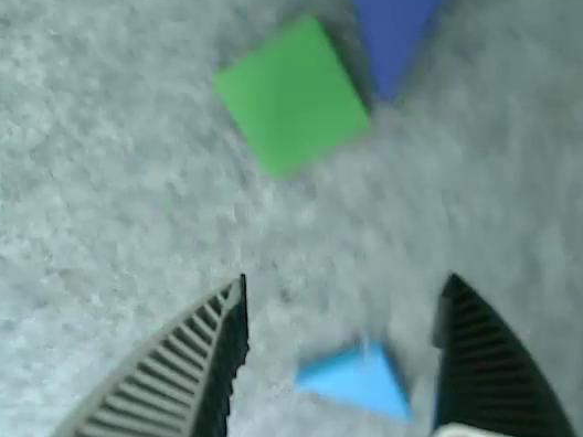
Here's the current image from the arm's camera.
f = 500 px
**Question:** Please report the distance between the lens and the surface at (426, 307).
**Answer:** Its depth is about 0.178m.

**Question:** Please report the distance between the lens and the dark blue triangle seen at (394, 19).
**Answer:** Its depth is about 0.140m.

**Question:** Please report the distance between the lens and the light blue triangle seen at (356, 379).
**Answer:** Its depth is about 0.184m.

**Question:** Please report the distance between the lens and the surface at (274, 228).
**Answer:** Its depth is about 0.166m.

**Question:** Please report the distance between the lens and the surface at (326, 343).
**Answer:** Its depth is about 0.183m.

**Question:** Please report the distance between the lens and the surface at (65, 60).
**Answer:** Its depth is about 0.152m.

